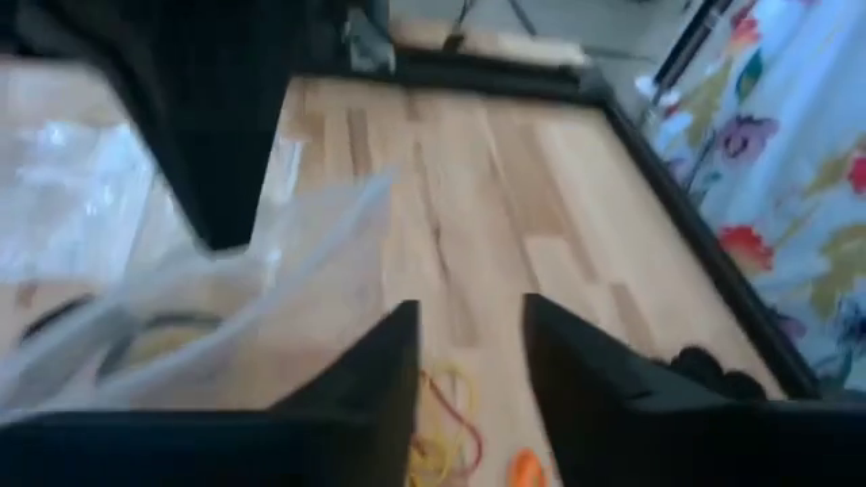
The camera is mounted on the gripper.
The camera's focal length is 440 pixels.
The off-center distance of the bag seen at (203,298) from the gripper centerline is sixteen centimetres left.
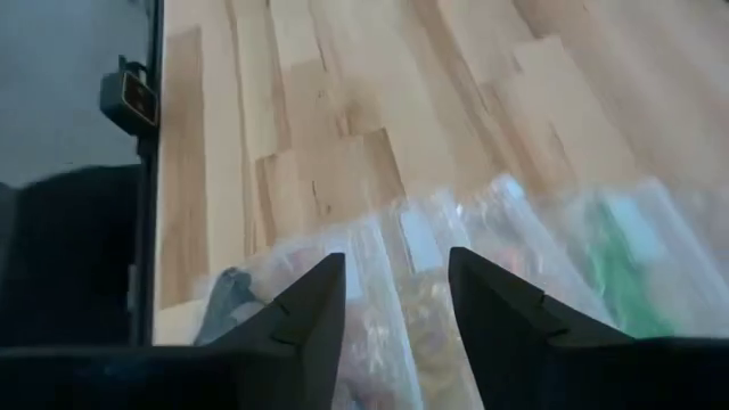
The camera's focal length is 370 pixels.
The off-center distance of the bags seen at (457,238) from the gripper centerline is six centimetres right.
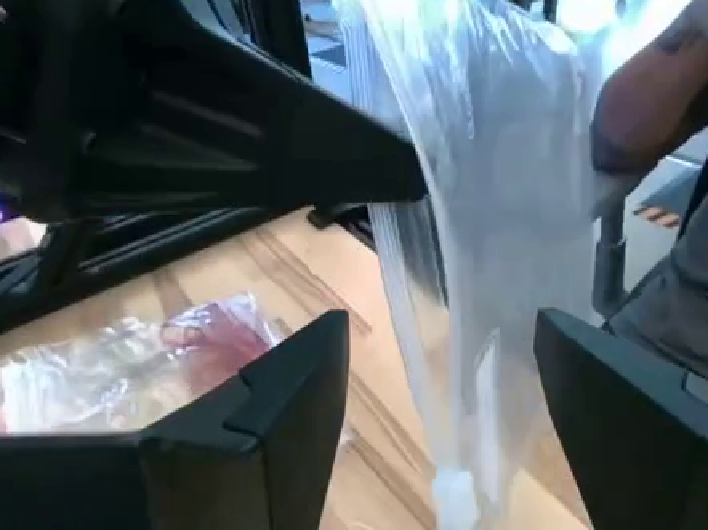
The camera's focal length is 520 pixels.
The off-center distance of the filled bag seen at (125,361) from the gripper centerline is nineteen centimetres left.
